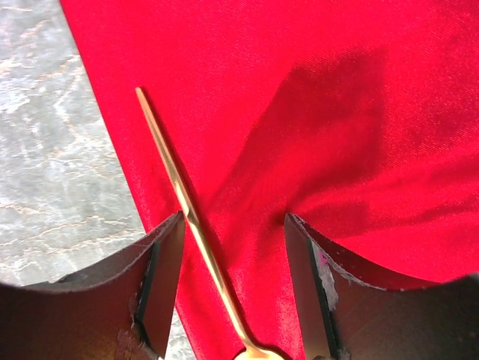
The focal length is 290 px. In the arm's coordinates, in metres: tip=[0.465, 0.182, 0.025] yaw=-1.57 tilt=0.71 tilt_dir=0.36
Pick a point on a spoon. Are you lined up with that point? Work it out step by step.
Spoon: pixel (198, 234)
Where the gripper would land, going straight down: (238, 216)
Offset right in the picture ≈ -0.022 m
Offset up in the picture ≈ -0.011 m
Picture right, in the arm's axes = (cos(yaw), sin(yaw)) = (cos(-1.57), sin(-1.57)) = (0.001, -1.000)
Picture up, in the arm's axes = (-sin(yaw), cos(yaw)) = (1.000, 0.001)
Move = offset right × picture right + offset up × picture up = -0.022 × (0.001, -1.000) + (-0.011) × (1.000, 0.001) = (-0.011, 0.022) m
Target = tip + move = (0.465, 0.182) + (-0.011, 0.022) = (0.454, 0.204) m
Length of the move = √((-0.011)² + 0.022²) = 0.025 m
Lined up (within 0.02 m)? 0.025 ≥ 0.02, so no
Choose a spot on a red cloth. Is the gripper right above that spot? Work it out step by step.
Red cloth: pixel (326, 112)
Where the gripper would land, going straight down: (238, 216)
Offset right in the picture ≈ 0.043 m
Offset up in the picture ≈ 0.054 m
Picture right, in the arm's axes = (cos(yaw), sin(yaw)) = (cos(-1.57), sin(-1.57)) = (0.001, -1.000)
Picture up, in the arm's axes = (-sin(yaw), cos(yaw)) = (1.000, 0.001)
Move = offset right × picture right + offset up × picture up = 0.043 × (0.001, -1.000) + 0.054 × (1.000, 0.001) = (0.054, -0.043) m
Target = tip + move = (0.465, 0.182) + (0.054, -0.043) = (0.519, 0.139) m
Length of the move = √(0.054² + (-0.043)²) = 0.069 m
Lined up (within 0.02 m)? 0.069 ≥ 0.02, so no
